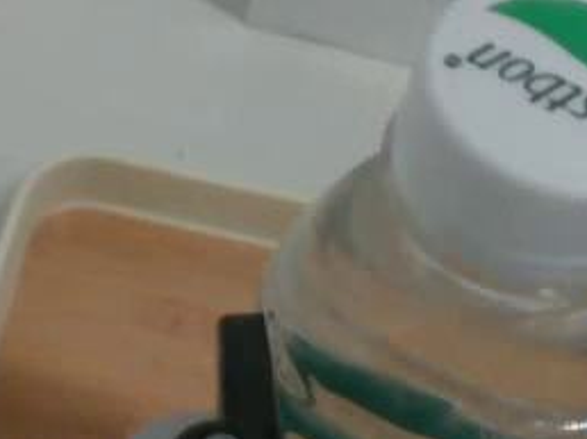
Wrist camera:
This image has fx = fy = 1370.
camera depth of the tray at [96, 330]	14.0 in.
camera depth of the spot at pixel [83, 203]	14.7 in.
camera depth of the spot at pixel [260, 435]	5.7 in.
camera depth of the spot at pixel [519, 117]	5.7 in.
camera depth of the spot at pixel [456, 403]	6.3 in.
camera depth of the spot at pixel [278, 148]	15.8 in.
